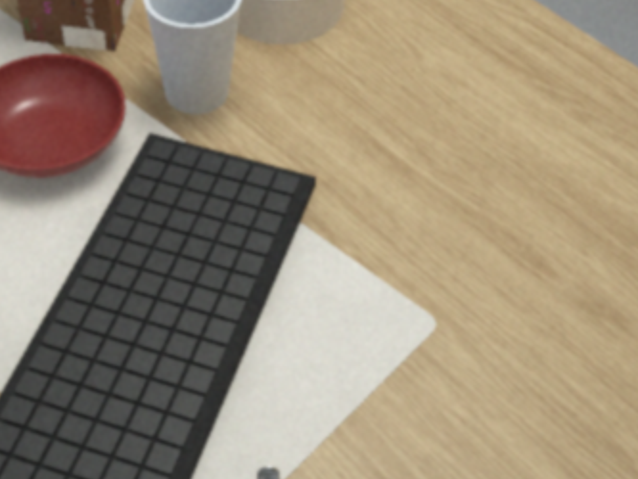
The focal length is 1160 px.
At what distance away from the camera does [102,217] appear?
797 mm

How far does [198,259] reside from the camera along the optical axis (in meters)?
0.776

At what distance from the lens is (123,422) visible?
69.6cm

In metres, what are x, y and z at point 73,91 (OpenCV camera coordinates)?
(-0.188, -0.114, 0.878)

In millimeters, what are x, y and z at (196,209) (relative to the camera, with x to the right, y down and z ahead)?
(-85, -21, 802)

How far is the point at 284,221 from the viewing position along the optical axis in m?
0.803

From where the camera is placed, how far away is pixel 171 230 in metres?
0.793

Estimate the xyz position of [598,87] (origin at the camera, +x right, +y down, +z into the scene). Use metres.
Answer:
(0.220, -0.120, 0.923)

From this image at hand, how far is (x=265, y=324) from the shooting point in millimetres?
765

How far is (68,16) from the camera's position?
898 mm

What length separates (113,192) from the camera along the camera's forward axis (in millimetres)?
830

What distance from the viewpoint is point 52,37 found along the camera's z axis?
3.012ft
